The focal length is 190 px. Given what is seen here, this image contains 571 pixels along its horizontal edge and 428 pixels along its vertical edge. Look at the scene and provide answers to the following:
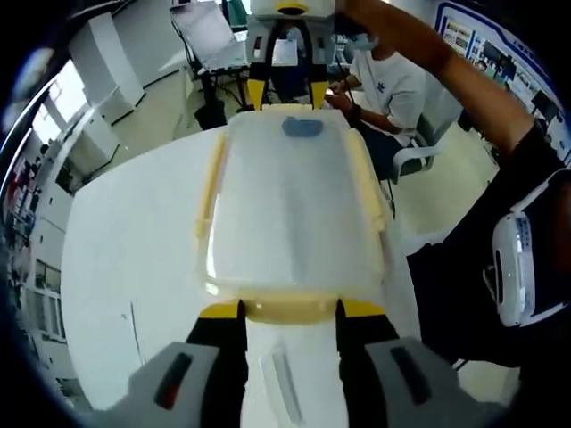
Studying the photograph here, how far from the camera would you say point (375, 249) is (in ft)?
0.407

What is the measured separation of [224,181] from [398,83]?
742mm

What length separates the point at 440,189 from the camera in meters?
1.157

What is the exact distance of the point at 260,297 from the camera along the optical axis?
0.348ft

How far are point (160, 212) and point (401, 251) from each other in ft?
1.659

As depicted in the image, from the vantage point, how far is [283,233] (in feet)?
0.425

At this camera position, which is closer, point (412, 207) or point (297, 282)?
point (297, 282)

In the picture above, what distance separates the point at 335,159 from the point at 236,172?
84 mm

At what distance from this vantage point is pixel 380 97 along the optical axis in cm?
61.7

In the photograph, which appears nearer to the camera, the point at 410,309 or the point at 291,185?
the point at 291,185

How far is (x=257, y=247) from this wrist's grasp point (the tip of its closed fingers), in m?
0.034

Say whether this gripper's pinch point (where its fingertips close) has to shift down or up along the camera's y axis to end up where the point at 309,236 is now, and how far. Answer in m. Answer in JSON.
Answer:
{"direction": "up", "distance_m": 0.034}

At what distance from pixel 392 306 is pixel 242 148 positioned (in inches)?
12.62

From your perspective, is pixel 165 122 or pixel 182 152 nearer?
pixel 182 152

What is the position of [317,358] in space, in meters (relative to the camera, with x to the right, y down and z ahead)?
(0.043, 0.231, 0.230)

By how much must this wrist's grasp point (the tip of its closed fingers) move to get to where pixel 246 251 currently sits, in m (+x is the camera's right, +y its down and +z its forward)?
(-0.027, -0.025, 0.000)

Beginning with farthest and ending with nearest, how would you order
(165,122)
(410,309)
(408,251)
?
(165,122) > (408,251) > (410,309)

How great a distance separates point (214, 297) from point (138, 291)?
0.647ft

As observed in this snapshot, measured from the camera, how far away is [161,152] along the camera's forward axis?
44.4 centimetres

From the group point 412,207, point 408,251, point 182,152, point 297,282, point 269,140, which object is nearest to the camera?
point 297,282

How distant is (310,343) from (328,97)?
2.672 feet

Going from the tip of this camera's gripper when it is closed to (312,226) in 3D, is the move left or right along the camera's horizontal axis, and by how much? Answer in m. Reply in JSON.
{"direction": "right", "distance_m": 0.019}

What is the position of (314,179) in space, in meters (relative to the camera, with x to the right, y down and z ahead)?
(0.019, -0.026, 0.146)

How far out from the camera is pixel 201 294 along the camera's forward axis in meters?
0.282

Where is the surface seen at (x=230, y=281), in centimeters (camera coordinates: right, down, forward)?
(-3.9, 4.5, 11.5)

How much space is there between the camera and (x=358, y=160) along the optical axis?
152 mm

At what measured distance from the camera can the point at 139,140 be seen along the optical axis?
167.7cm
